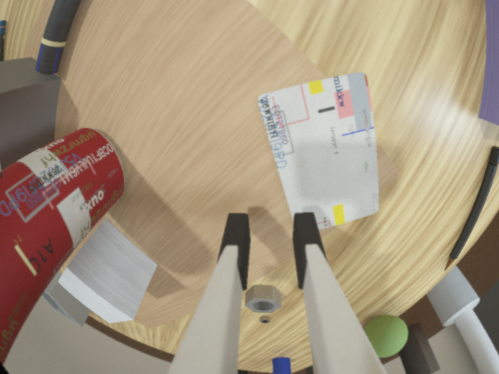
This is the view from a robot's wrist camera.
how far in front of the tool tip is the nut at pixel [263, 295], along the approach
~0.7 centimeters
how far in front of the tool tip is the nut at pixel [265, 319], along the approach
~1.2 centimeters
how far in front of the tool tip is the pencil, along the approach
~1.3 centimeters
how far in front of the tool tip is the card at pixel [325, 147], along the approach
~1.9 centimeters
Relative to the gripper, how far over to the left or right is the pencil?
Right 17.5 centimeters
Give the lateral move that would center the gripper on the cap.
Right 0.7 centimeters
